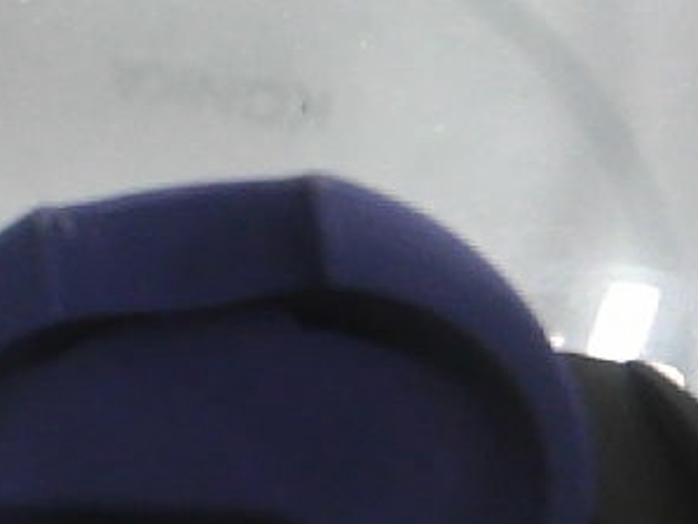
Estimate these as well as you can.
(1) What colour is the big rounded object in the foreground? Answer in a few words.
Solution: Dark blue or purple
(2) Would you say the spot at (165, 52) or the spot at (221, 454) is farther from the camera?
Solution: The spot at (165, 52).
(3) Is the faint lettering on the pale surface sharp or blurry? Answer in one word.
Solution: Blurry
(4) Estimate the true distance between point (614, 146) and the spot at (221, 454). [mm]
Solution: Approx. 122 mm.
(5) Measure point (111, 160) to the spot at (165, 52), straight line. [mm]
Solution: Approx. 19 mm.
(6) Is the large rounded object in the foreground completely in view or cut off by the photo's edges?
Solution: It is cut off by the edges of the photo.
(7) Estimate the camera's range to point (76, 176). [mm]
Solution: Approx. 176 mm.
